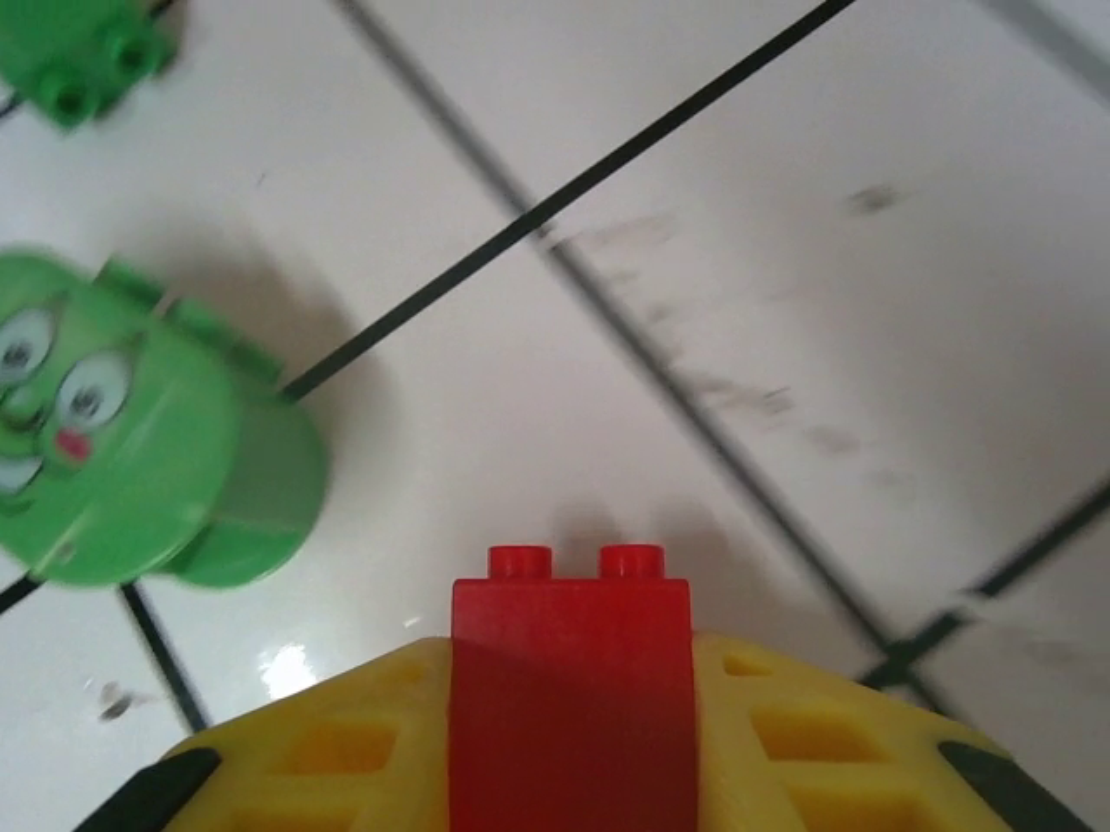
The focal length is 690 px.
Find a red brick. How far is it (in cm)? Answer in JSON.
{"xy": [569, 659], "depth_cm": 8.1}
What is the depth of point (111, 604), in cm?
12.3
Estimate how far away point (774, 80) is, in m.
0.134
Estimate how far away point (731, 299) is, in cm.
12.4
